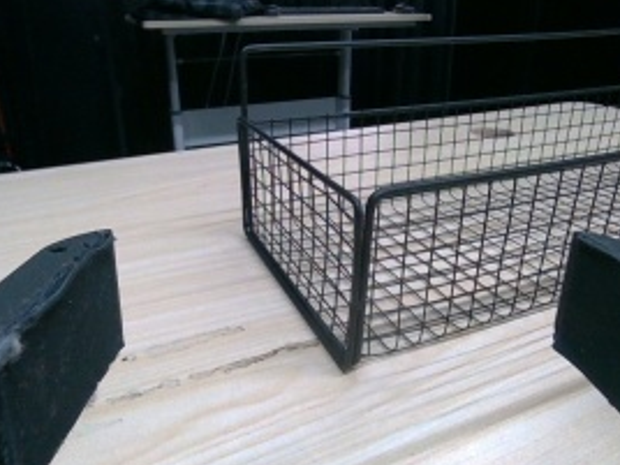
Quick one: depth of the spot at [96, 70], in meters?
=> about 1.41 m
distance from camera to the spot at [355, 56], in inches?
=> about 96 in
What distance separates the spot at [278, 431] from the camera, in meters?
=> about 0.18 m
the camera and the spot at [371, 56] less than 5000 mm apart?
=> yep
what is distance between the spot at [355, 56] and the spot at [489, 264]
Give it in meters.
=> about 2.32 m
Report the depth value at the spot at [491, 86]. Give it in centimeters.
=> about 166 cm
